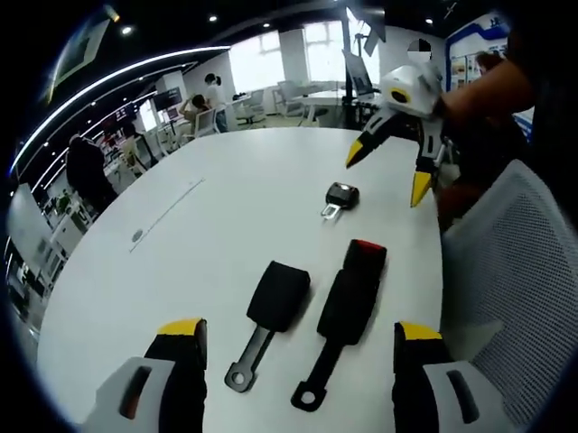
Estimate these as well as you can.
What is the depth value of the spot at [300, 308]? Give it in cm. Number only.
20.3

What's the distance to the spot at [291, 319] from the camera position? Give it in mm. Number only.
189

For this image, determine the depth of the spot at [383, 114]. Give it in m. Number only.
0.239

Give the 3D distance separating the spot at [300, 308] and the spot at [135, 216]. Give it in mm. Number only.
493

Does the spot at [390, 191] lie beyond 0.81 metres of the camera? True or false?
False.

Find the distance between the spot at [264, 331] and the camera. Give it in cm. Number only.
18.5

